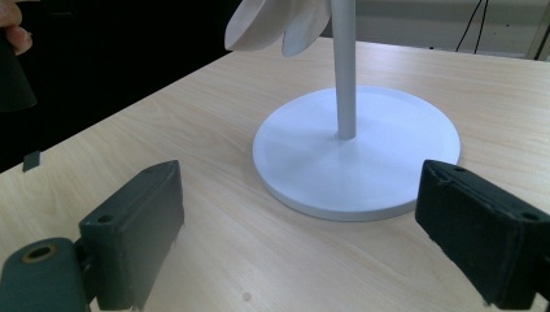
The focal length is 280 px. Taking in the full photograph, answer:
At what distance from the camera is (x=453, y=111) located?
0.319 m

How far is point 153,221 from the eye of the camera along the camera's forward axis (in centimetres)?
7.3

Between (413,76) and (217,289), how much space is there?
0.365 m

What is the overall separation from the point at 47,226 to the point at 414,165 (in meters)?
0.371

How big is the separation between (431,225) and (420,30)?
1.523 meters

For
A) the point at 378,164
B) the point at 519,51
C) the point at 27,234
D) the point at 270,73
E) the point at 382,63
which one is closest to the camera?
the point at 378,164

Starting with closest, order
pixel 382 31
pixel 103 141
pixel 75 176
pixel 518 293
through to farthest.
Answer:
pixel 518 293
pixel 75 176
pixel 103 141
pixel 382 31

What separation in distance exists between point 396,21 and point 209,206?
57.34 inches

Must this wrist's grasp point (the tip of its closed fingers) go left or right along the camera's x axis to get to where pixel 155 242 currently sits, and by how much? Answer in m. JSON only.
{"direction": "left", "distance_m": 0.040}

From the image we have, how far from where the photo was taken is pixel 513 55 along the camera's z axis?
3.863 ft

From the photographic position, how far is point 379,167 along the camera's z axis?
10.19 inches

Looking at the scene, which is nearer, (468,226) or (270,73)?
(468,226)

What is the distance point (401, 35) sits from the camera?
1.394 metres

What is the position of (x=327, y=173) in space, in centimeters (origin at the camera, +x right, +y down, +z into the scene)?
(5.0, 1.7, 26.4)

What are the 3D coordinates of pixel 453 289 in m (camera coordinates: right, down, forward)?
(0.116, 0.086, 0.181)

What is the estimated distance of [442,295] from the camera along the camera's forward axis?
0.179m

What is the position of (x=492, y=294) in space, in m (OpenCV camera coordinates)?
(0.051, 0.032, 0.066)

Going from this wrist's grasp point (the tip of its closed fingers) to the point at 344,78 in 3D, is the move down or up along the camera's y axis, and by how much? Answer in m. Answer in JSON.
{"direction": "up", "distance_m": 0.076}

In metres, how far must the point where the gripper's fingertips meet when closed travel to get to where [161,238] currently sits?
0.055

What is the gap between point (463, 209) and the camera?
0.239ft

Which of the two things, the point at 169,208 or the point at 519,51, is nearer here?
the point at 169,208

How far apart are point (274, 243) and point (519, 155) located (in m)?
0.235

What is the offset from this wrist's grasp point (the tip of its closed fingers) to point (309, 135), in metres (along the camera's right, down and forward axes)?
(0.030, -0.028, 0.200)

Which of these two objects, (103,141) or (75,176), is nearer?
(75,176)

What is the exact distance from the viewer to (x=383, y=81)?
0.397 m

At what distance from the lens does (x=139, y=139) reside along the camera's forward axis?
15.48 inches

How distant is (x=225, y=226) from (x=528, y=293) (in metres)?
0.217
